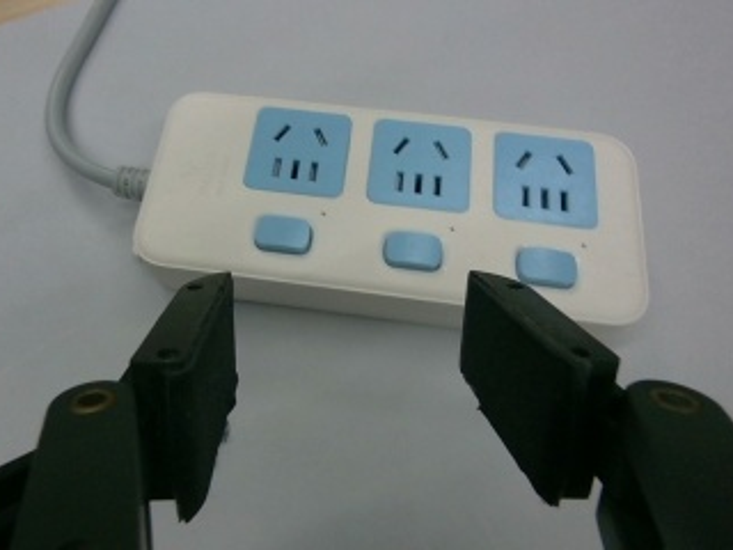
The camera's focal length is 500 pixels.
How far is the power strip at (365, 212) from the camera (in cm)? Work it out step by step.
True size ≈ 16.5 cm
Endpoints: (146, 190), (643, 241)
Size in the image = √((643 − 146)² + (241 − 190)²) = 500 px
Distance from the camera = focal length × true size ÷ size in the image = 500 × 16.5 ÷ 500 = 16.5 cm
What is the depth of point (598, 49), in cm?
22.6
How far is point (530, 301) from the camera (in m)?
0.088
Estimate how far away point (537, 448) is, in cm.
7.8
